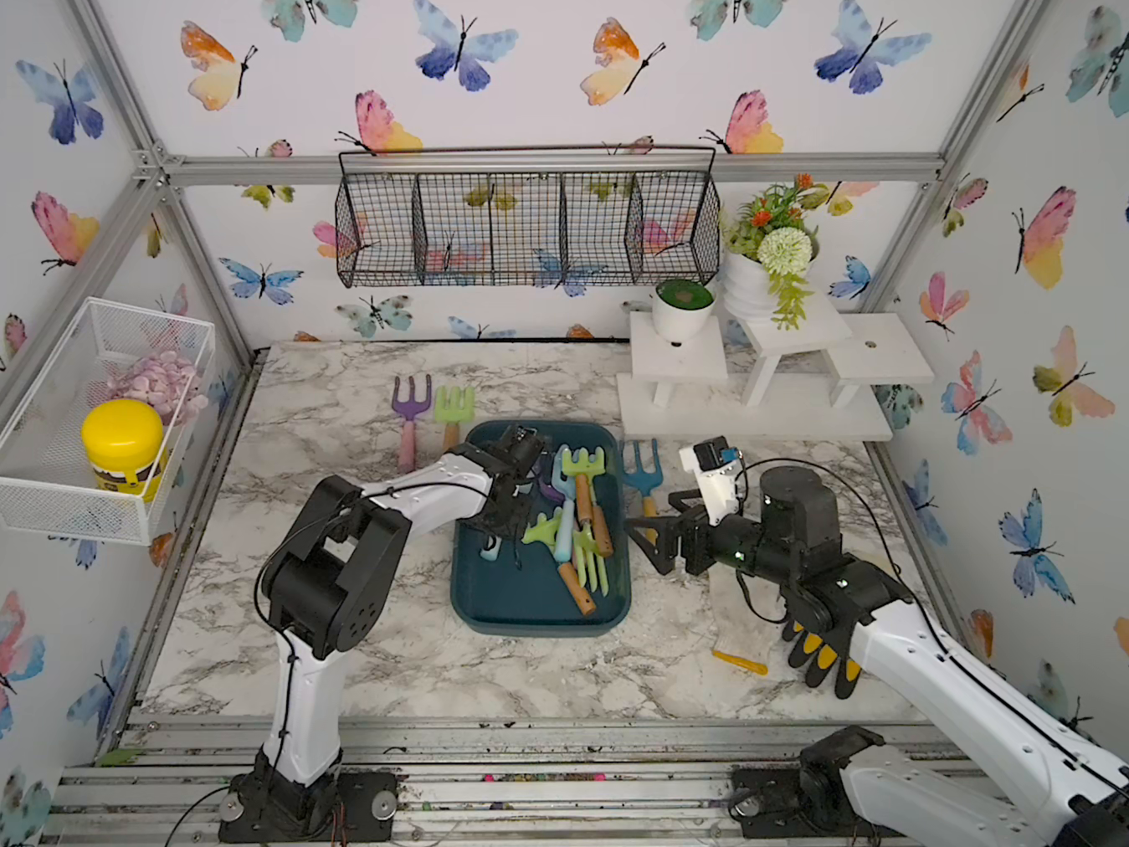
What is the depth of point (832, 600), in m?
0.569
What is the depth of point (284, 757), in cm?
62.3
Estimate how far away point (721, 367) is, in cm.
100.1
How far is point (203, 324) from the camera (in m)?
0.785
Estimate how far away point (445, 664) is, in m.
0.864
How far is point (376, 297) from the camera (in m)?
1.192
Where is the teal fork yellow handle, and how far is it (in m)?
(649, 480), 1.055 m
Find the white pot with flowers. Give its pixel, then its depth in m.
(770, 260), 0.832 m
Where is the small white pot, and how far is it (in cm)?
(680, 310), 95.7 cm
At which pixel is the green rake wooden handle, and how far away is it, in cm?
(579, 464), 104.6 cm
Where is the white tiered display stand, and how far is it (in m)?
(812, 378), 1.195 m
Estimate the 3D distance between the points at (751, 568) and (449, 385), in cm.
67.6
